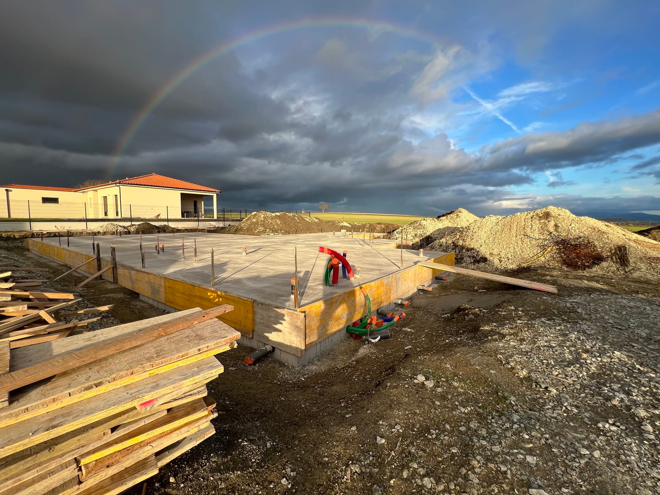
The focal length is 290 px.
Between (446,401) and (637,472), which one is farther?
(446,401)

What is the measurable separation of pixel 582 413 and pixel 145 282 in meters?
10.3

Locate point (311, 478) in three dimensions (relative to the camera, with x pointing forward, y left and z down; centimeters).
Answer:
(318, 20, 253)

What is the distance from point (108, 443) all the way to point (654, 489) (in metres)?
5.23

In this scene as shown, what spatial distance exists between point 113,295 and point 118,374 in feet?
28.8

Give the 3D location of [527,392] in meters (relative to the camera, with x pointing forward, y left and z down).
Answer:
(4.50, -3.08, 2.25)

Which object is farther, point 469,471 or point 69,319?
point 69,319

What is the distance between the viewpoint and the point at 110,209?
114 ft

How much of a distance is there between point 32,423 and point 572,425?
5689mm

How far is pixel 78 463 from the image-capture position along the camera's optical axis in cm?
230

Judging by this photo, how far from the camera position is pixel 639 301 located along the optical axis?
28.8 feet

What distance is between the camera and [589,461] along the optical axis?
127 inches

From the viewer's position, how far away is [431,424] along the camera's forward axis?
3856mm

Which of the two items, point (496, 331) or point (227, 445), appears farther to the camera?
point (496, 331)

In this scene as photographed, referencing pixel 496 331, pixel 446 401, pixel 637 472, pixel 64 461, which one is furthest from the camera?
pixel 496 331

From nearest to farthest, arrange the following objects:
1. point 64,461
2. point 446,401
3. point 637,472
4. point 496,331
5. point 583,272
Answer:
point 64,461 → point 637,472 → point 446,401 → point 496,331 → point 583,272

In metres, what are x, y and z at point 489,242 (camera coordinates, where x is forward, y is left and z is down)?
(17.89, -9.93, -0.33)

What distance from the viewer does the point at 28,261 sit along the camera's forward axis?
14.9m

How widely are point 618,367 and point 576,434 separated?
2364 millimetres

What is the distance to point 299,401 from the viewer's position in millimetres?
4575

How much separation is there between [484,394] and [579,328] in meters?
3.84

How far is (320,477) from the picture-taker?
10.5ft

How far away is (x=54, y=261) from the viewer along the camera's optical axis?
15.0 metres
